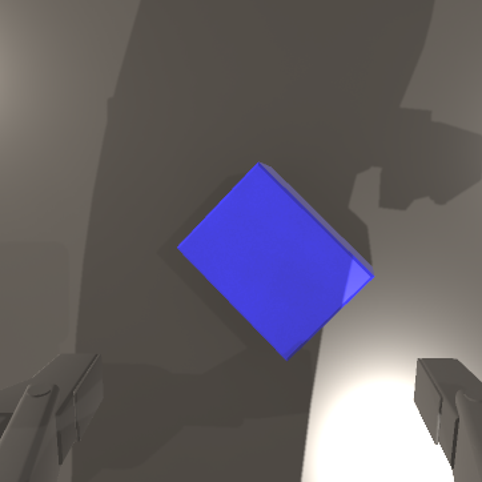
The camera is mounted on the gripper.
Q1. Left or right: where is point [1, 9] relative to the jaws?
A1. left

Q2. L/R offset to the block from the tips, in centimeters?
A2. 0.5 to the right

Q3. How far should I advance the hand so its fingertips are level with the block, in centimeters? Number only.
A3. 6.7

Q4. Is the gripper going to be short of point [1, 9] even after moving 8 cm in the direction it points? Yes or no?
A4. Yes

